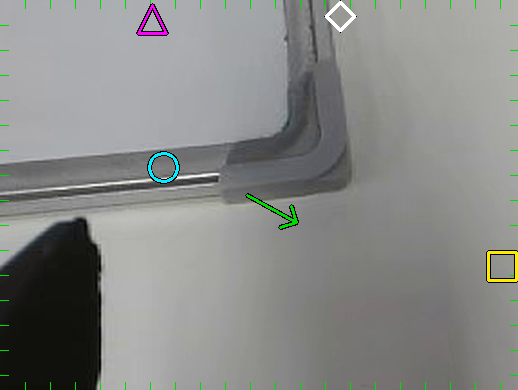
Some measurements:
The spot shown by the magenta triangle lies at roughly 13.6 in from the camera.
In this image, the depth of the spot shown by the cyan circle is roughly 12.6 in.
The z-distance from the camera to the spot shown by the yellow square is 12.2 in.
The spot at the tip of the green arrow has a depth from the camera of 12.6 in.
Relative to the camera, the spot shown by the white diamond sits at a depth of 13.7 in.
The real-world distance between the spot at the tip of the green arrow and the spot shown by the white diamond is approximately 3.4 in.
